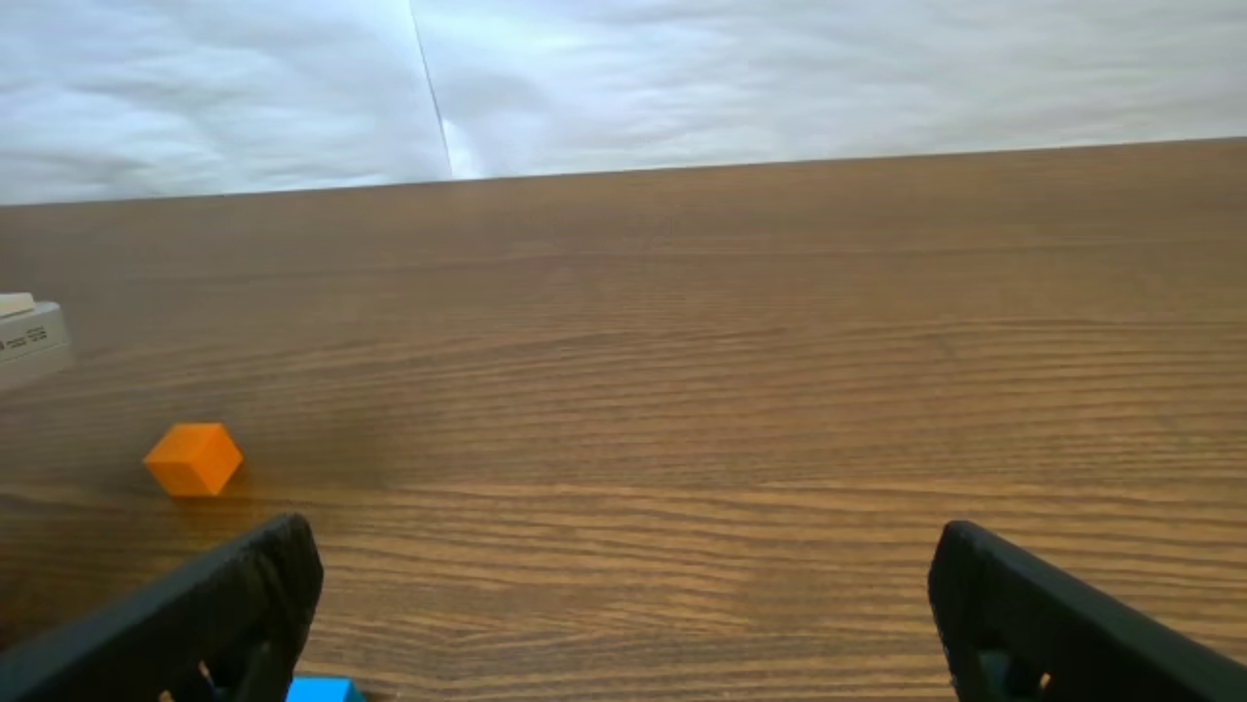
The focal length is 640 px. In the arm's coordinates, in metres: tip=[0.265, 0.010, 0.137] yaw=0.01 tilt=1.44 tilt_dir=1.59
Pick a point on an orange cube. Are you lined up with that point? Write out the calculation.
Orange cube: at (191, 459)
Going straight down, the gripper lands: below the picture
Error right in the picture ≈ -0.222 m
Error up in the picture ≈ 0.155 m
Picture right, in the arm's axes = (cos(yaw), sin(yaw)) = (cos(0.01), sin(0.01)) = (1.000, 0.010)
Picture up, in the arm's axes = (-sin(yaw), cos(yaw)) = (-0.010, 1.000)
Move = error right × picture right + error up × picture up = -0.222 × (1.000, 0.010) + 0.155 × (-0.010, 1.000) = (-0.224, 0.153) m
Target = tip + move = (0.265, 0.010) + (-0.224, 0.153) = (0.041, 0.163) m
Length of the move = √((-0.224)² + 0.153²) = 0.271 m
Lined up (within 0.02 m)? 0.271 ≥ 0.02, so no
